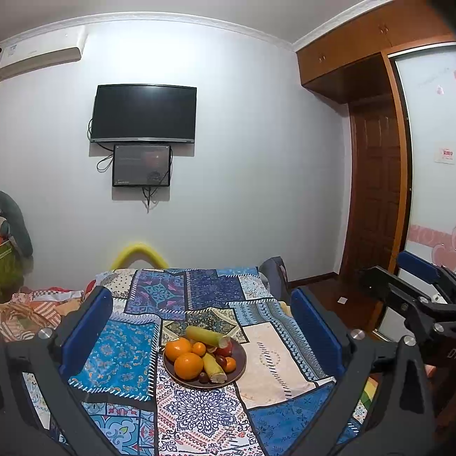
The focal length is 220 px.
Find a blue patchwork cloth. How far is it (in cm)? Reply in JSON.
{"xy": [155, 292], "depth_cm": 73.3}
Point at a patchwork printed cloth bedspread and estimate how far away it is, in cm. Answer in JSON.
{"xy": [152, 406], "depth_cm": 30.1}
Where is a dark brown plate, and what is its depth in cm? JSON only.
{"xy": [239, 355], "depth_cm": 45.0}
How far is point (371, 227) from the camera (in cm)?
165.3
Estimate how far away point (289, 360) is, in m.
0.43
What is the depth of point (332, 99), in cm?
174.3
